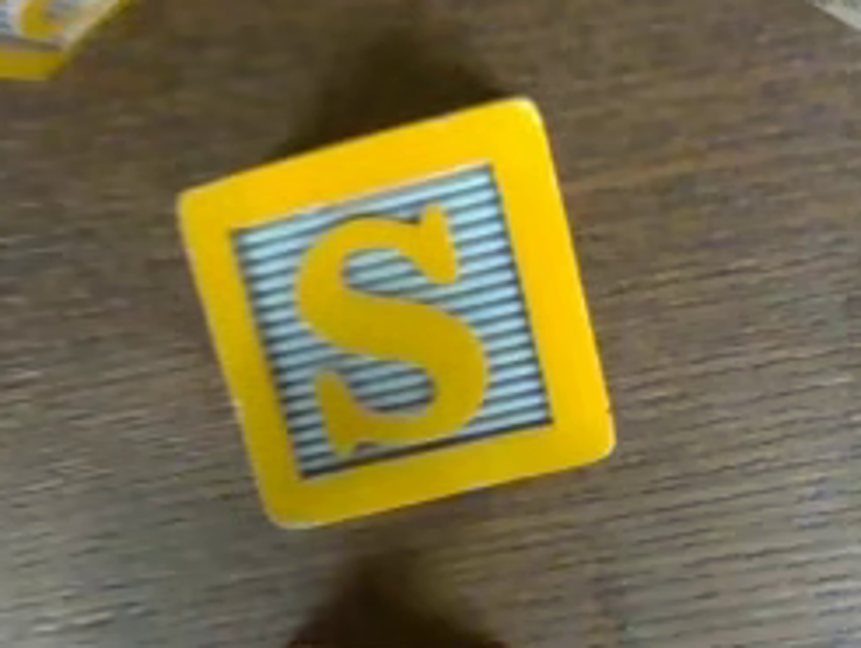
The physical width of the yellow-faced wooden block at 379,250 comes out to 31 millimeters.
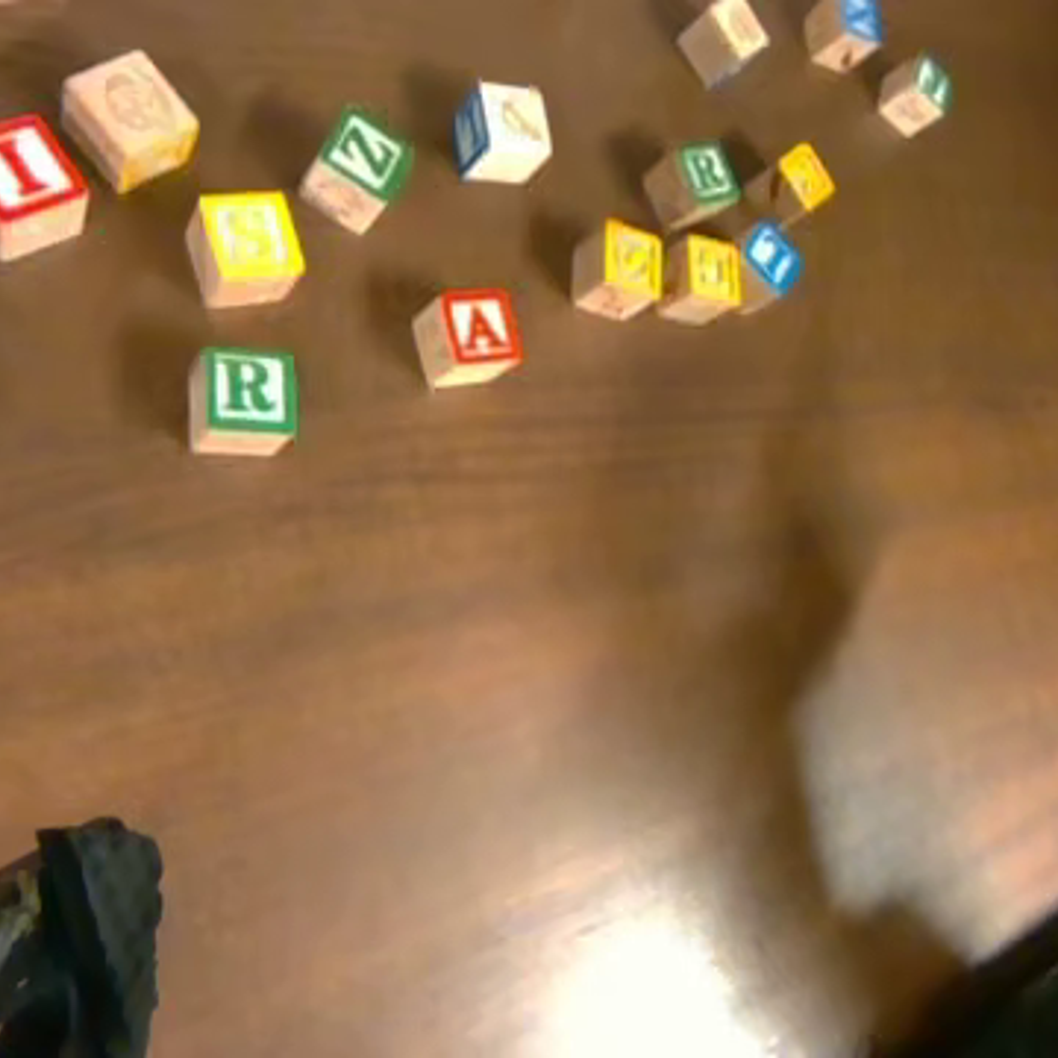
The physical width of the yellow block at 248,218 comes out to 30 millimeters.
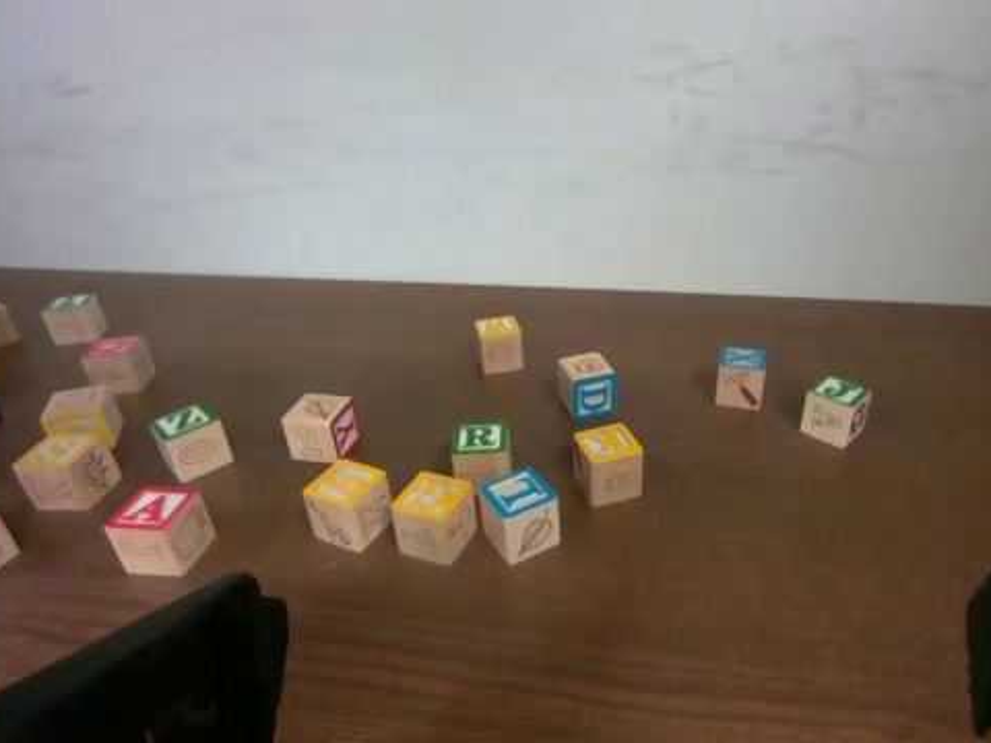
The physical width of the wooden letter block at 432,504 comes out to 42 millimeters.
